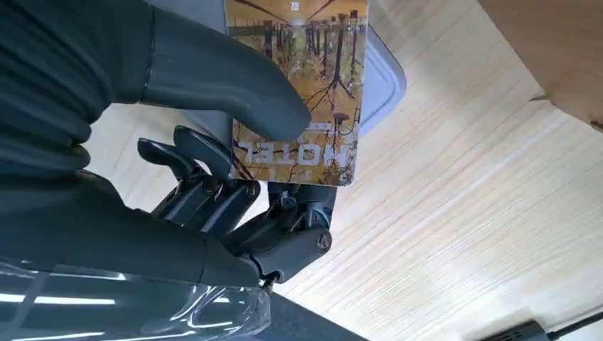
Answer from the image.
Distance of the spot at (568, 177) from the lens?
Roughly 205 mm.
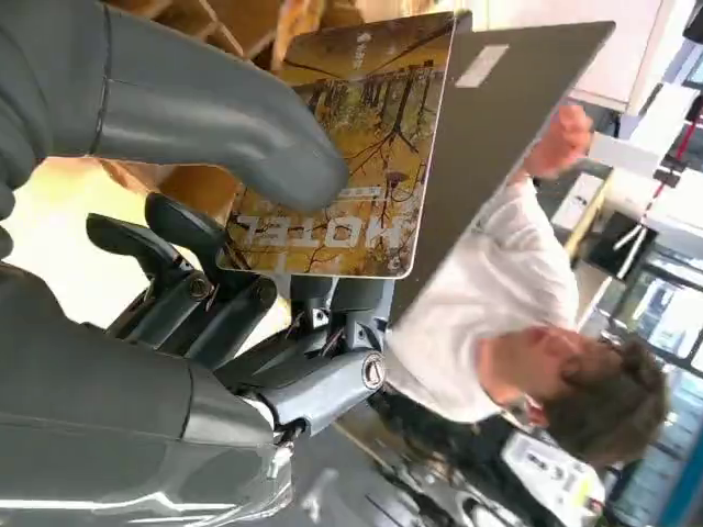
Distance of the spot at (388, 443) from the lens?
Roughly 2046 mm.
